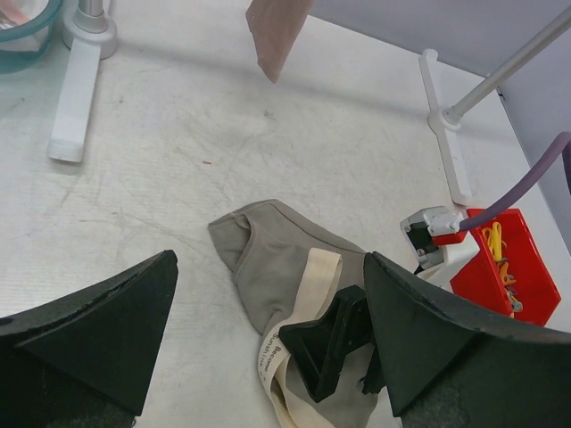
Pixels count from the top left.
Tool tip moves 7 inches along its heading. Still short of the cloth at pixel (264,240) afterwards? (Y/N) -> N
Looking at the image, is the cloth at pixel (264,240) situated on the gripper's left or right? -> Left
